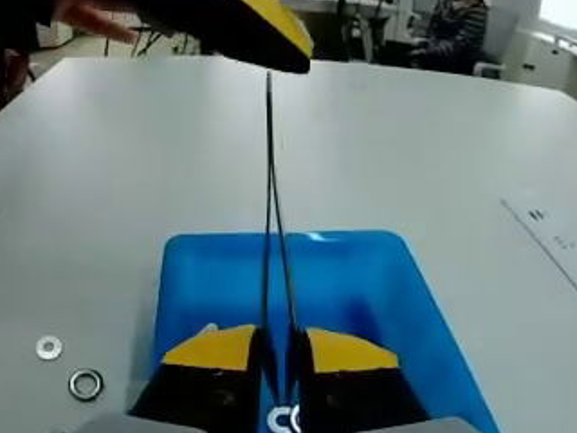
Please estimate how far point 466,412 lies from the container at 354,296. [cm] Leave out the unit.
10.1
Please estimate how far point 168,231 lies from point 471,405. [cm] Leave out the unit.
21.4
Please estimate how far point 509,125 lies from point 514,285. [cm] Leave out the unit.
37.1
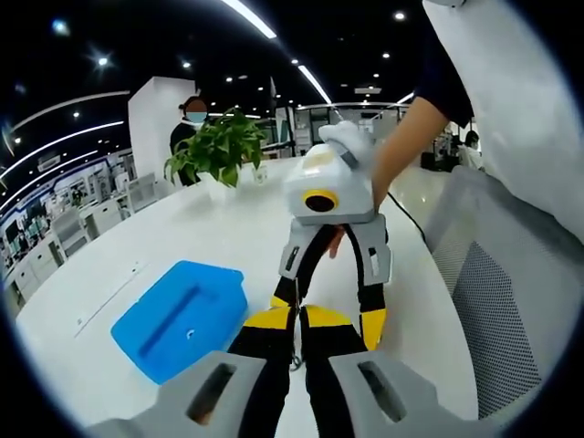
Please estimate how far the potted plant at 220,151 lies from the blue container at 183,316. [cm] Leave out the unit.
50.9
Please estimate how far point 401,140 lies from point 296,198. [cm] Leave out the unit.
16.0
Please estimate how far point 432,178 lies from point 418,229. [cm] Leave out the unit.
469.7
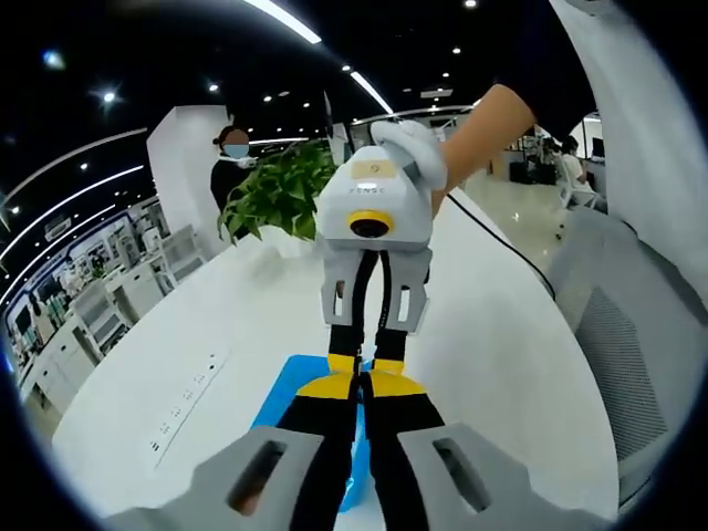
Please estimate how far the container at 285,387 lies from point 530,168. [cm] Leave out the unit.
591.8
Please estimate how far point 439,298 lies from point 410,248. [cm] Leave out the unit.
25.4
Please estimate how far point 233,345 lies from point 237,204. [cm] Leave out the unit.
38.9
